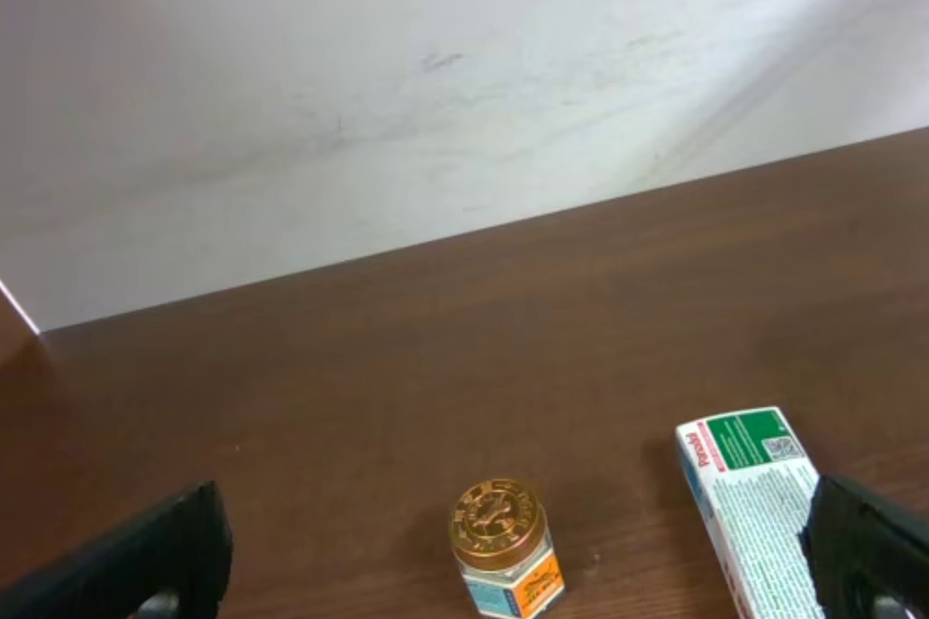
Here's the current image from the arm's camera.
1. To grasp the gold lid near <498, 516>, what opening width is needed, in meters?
approximately 0.040 meters
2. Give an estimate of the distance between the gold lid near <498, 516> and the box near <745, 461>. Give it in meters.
approximately 0.113 meters
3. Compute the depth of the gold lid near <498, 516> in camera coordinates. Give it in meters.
approximately 0.241 meters
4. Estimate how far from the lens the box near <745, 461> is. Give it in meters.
approximately 0.267 meters
